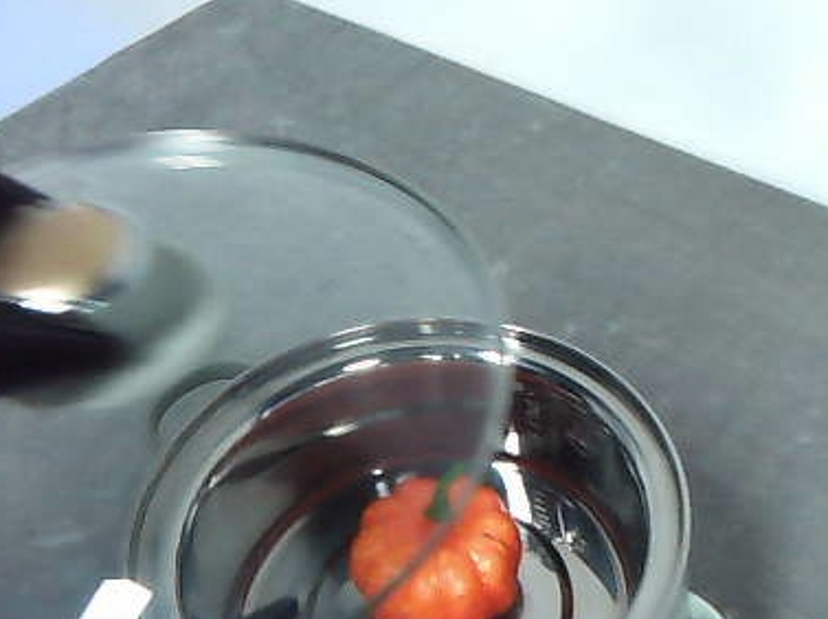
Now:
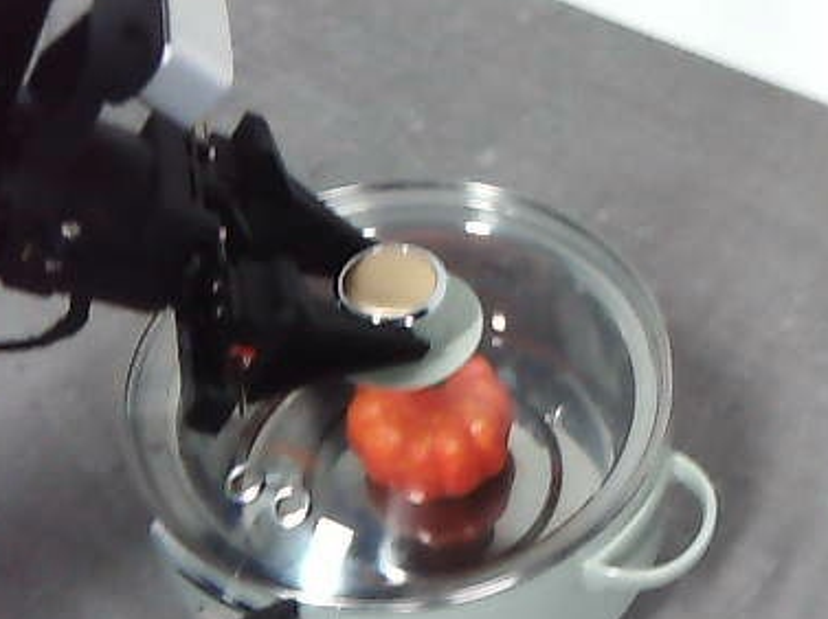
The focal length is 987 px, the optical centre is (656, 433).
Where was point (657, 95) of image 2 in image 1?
[669, 204]
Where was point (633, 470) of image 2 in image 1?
[648, 618]
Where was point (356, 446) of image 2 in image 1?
[359, 587]
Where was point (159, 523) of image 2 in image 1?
out of view
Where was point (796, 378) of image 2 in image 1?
[812, 496]
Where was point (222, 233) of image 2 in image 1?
moved
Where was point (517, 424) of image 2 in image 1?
[526, 555]
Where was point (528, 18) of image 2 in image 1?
[540, 127]
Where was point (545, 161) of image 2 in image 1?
[557, 271]
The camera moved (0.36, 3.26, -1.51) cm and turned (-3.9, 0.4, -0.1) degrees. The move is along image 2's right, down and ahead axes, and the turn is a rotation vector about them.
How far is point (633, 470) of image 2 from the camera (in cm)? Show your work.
Same point in image 1: (648, 618)
Lens distortion: small
With the camera's turn undone = (648, 618) rotated by (3.9, -0.4, 0.1) degrees = (641, 549)
Disparity in y = 549 - 470 = 79 px
Pixels from centre = 549 - 433 = 116 px
Depth = (focal length * move down - pixels from centre * move ahead) / disparity = (987 * 3.26 - 116 * (-1.51)) / 79 = (3217.62 - (-175.16)) / 79 = 3392.78 / 79 = 42.9 cm
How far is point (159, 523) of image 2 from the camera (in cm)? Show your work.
Same point in image 1: out of view, so can't triangulate
Estimated depth ≈ 41.0 cm
